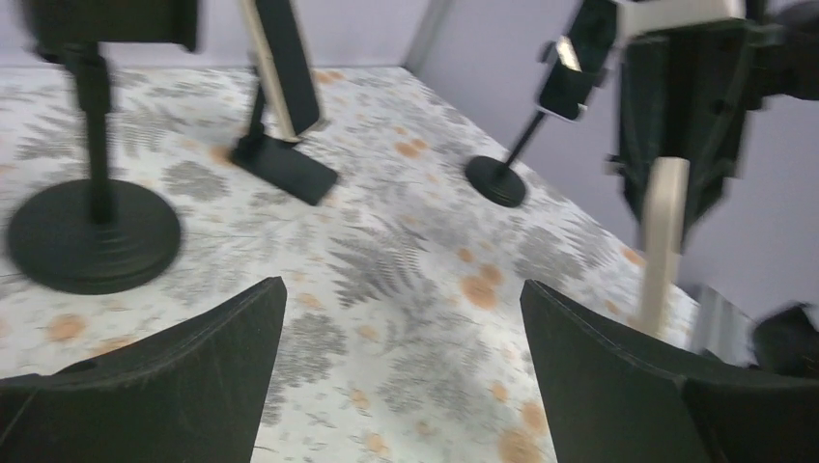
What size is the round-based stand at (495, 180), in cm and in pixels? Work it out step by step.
Physical size ≈ 10.4 cm
Edges: (470, 161), (522, 202)
Size in the image = √((522 - 470)² + (202 - 161)²) = 66 px
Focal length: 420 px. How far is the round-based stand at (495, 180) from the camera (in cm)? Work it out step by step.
Distance from the camera = focal length · physical size / size in the image = 420 · 10.4 / 66 = 66.2 cm
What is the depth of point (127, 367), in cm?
7.2
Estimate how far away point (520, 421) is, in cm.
36.5
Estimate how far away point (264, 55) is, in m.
0.367
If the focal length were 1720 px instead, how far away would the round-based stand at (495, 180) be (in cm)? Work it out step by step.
Distance from the camera = focal length · physical size / size in the image = 1720 · 10.4 / 66 = 271.0 cm
